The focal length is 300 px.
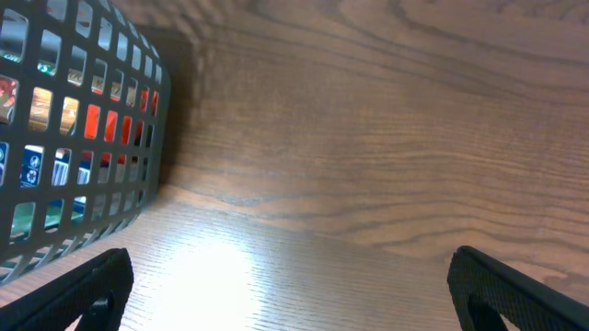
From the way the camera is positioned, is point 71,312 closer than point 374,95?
Yes

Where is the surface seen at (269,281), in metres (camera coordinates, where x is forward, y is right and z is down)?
(0.352, -0.027, 0.139)

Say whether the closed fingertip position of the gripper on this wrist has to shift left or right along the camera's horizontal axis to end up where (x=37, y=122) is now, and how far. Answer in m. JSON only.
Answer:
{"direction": "left", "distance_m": 0.160}

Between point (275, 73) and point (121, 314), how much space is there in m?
0.318

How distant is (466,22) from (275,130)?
250 millimetres

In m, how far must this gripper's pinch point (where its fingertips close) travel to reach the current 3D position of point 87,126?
0.216

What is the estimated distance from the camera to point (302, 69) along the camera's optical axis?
1.175 feet

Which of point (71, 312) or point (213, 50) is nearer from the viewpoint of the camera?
point (71, 312)

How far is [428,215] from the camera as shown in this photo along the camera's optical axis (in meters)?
0.333

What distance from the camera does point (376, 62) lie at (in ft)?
1.140

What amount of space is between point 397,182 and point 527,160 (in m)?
0.141

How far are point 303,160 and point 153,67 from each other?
19.1cm

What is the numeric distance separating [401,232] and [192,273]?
0.253 m

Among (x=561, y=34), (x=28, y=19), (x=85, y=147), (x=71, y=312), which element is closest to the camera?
(x=71, y=312)

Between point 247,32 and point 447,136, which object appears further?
point 247,32

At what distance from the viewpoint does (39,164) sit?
19.0 centimetres

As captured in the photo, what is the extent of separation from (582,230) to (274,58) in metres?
0.387

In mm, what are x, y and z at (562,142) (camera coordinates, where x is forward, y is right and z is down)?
(319, 292, -24)

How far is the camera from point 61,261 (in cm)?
38.5

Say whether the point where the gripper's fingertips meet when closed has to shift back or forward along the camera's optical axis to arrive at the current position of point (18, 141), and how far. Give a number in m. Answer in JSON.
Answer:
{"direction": "forward", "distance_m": 0.076}

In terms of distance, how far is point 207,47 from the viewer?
375 millimetres

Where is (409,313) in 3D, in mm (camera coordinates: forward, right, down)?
(331, 132, 166)

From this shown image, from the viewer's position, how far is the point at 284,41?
1.189 feet

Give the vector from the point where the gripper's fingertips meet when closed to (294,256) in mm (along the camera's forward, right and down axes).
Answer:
(255, 3, 73)

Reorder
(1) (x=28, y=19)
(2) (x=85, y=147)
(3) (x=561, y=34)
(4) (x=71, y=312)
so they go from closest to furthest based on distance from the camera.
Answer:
(4) (x=71, y=312) < (1) (x=28, y=19) < (2) (x=85, y=147) < (3) (x=561, y=34)

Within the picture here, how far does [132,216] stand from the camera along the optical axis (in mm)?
315

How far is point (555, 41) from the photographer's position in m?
0.324
